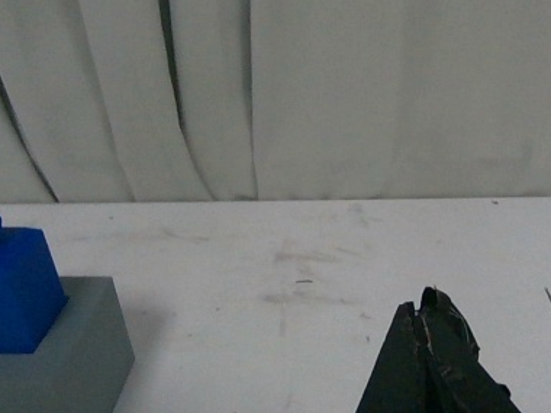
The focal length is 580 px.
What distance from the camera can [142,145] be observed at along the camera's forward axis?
577 millimetres

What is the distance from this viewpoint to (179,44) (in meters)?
0.51

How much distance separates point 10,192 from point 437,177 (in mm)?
450

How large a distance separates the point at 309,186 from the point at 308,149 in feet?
0.16

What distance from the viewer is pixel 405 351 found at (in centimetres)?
8.3

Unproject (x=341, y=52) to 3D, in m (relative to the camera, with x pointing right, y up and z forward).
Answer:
(0.058, 0.134, 0.497)

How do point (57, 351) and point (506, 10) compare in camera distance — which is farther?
point (506, 10)

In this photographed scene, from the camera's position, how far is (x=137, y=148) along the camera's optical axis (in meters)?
0.58

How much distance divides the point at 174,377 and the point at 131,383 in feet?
0.10

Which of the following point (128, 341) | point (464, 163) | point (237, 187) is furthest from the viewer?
point (237, 187)

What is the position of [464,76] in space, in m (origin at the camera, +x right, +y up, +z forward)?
(0.172, 0.119, 0.505)

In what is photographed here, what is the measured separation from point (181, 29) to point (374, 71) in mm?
170

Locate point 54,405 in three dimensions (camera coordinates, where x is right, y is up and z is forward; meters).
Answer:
(-0.123, -0.111, 0.344)

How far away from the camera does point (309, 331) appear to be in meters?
0.46

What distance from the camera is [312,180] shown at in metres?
0.60

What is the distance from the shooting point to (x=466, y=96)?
0.52 metres

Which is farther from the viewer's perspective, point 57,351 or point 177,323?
point 177,323

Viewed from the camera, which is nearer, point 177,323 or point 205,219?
point 177,323

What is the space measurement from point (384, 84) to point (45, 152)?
1.122 ft

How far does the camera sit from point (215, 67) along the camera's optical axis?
1.699 feet

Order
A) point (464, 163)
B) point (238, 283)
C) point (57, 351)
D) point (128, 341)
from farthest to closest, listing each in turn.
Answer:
point (464, 163), point (238, 283), point (128, 341), point (57, 351)

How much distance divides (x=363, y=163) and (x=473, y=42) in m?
0.16

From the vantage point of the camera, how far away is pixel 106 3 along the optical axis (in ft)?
1.58
